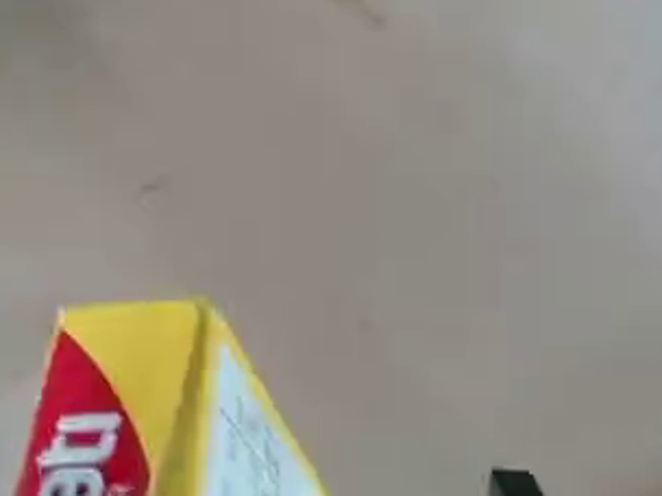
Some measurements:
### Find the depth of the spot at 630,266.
Around 26.0 inches

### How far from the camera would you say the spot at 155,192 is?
Around 24.0 inches

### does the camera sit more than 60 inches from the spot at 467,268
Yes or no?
No

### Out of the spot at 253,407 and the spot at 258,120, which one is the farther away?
The spot at 258,120

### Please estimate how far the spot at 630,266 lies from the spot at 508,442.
Around 7.9 inches

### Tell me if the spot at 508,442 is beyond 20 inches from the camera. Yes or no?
Yes

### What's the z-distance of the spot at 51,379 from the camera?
Around 6.0 inches

